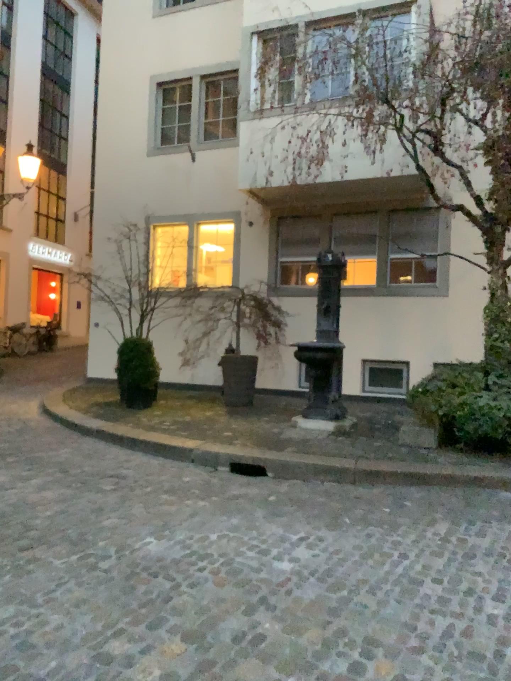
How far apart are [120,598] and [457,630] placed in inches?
60.4

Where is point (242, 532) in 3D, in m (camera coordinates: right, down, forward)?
(-0.08, 1.26, 3.59)

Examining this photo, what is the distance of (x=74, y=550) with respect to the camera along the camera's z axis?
3211mm

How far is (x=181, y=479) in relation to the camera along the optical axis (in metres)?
4.83

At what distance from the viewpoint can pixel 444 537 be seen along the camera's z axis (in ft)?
11.8

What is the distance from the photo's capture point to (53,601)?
263 cm

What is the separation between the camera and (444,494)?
4633mm

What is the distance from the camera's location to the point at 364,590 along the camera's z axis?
2838mm

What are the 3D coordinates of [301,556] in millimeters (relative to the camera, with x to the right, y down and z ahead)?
(264, 1272, 3248)

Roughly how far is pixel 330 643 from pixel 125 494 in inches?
90.0

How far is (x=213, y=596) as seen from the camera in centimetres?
274

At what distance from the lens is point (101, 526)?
3.59m

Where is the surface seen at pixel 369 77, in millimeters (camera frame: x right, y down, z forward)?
(932, -2065, 4594)

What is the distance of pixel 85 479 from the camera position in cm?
464

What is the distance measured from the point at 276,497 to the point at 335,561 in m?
1.27
